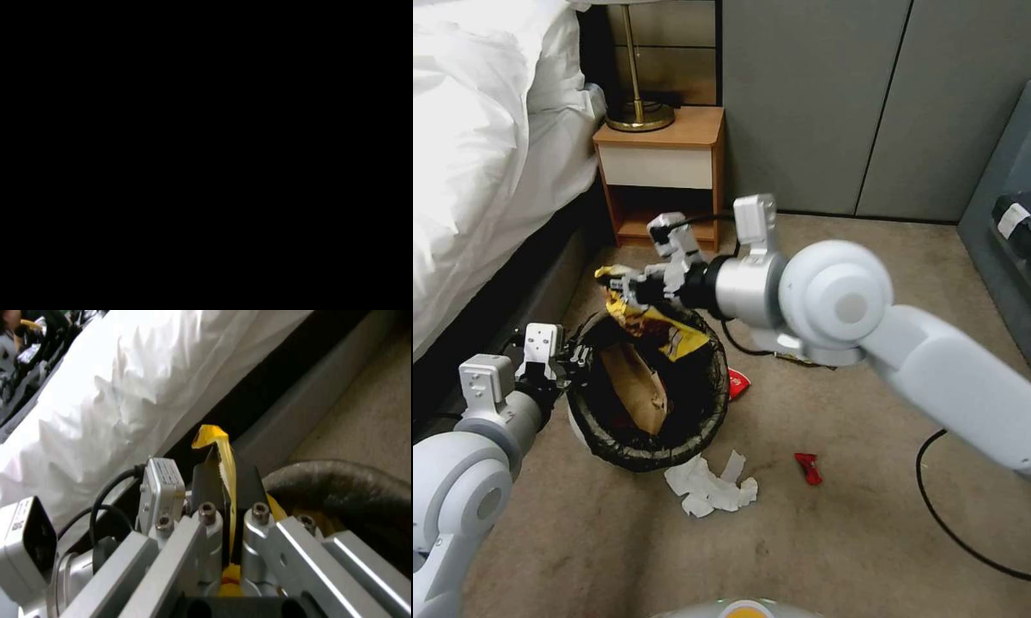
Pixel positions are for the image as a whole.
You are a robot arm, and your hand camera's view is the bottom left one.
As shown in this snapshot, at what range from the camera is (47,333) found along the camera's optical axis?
48.43 inches

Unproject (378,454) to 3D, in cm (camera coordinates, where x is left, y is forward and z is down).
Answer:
(-52.8, 63.2, -1.9)

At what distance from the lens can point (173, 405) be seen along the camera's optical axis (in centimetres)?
46.1

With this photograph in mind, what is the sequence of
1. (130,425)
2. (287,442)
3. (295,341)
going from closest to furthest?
(130,425) → (295,341) → (287,442)

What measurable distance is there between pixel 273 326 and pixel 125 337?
359 millimetres

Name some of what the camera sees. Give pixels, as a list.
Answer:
- yellow strip (225, 464)

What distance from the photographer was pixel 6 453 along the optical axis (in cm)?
45.0

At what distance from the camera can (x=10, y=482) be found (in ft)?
1.455

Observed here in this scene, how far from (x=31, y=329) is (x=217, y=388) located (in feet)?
4.632

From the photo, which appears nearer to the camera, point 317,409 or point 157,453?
point 157,453

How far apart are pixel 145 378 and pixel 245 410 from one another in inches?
11.81

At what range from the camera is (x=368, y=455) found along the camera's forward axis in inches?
25.41

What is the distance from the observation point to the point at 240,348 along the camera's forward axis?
49.3 cm

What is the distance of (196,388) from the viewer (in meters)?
0.458

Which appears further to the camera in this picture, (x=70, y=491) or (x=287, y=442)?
(x=287, y=442)

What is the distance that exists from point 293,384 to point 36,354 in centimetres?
141.1

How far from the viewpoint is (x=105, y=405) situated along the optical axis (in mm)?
445

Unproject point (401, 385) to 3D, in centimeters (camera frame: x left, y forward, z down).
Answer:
(-66.1, 70.1, -19.7)
